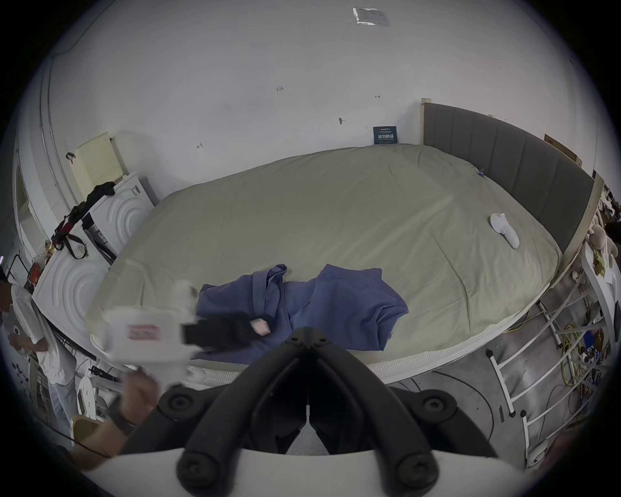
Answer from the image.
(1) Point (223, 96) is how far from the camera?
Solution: It's about 81 cm away.
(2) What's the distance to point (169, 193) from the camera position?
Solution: Looks like 122 cm.
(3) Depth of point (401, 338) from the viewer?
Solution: Its depth is about 26 cm.
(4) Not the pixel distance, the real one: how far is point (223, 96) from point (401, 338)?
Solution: Around 143 cm.
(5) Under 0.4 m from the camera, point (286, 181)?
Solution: nope
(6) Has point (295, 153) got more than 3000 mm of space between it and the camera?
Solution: nope
